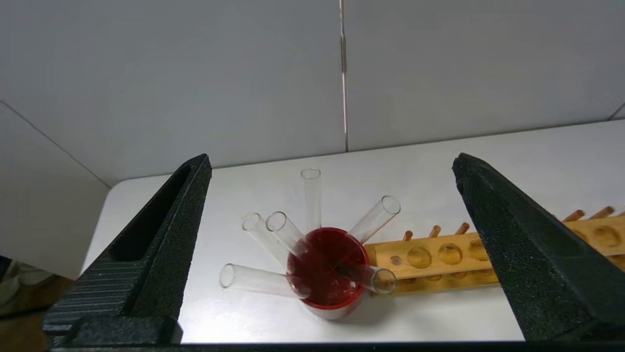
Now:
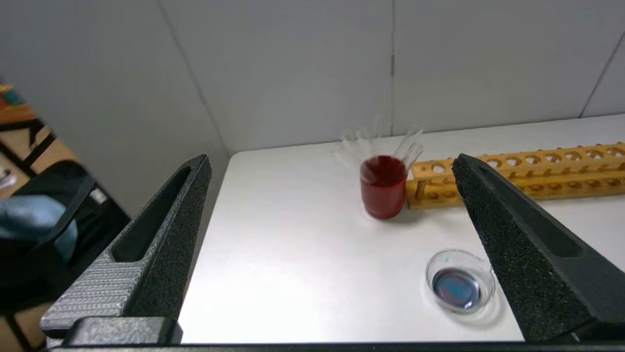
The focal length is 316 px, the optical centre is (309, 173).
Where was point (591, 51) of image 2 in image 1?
out of view
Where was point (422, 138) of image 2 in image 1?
[390, 155]
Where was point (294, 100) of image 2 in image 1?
[186, 115]
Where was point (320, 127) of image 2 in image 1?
[237, 148]
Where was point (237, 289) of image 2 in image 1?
out of view
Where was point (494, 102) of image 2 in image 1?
[495, 107]
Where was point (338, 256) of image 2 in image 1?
out of view
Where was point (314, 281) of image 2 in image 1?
out of view
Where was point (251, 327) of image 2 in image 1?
out of view
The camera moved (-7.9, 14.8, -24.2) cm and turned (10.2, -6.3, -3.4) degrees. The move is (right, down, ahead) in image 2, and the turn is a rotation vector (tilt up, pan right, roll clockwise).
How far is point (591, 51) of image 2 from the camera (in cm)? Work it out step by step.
Same point in image 1: out of view, so can't triangulate
Depth by eye ≈ 56.6 cm
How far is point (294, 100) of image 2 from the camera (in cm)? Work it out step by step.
Same point in image 1: (186, 115)
Lens distortion: small
Corrected for the turn = (186, 115) rotated by (-10.2, 6.3, 3.4) degrees = (228, 167)
Disparity in y = 167 − 100 = 67 px
Pixels from centre = 167 − 173 = -6 px
Depth = (focal length × move down − pixels from centre × move ahead) ÷ disparity = (316 × 14.8 − (-6) × (-24.2)) ÷ 67 = (4676.8 − 145.2) ÷ 67 = 4531.6 ÷ 67 = 67.6 cm
